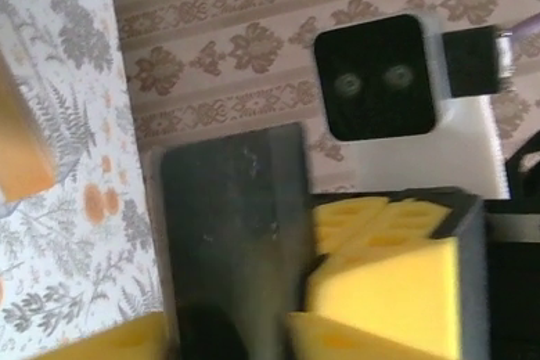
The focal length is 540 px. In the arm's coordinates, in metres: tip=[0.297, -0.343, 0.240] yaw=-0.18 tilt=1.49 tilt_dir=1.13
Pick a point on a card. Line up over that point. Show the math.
Card: at (240, 220)
Where the gripper would land: (233, 336)
Gap right in the image ≈ -0.016 m
Gap up in the image ≈ 0.011 m
Image right, in the arm's axes = (cos(yaw), sin(yaw)) = (cos(-0.18), sin(-0.18)) = (0.984, -0.179)
Image up, in the arm's axes = (-sin(yaw), cos(yaw)) = (0.179, 0.984)
Move = gap right × image right + gap up × image up = -0.016 × (0.984, -0.179) + 0.011 × (0.179, 0.984) = (-0.014, 0.014) m
Target = tip + move = (0.297, -0.343) + (-0.014, 0.014) = (0.283, -0.329) m
Length of the move = √((-0.014)² + 0.014²) = 0.01980 m
Already lined up (within 0.02 m)? 0.01980 < 0.02, so yes
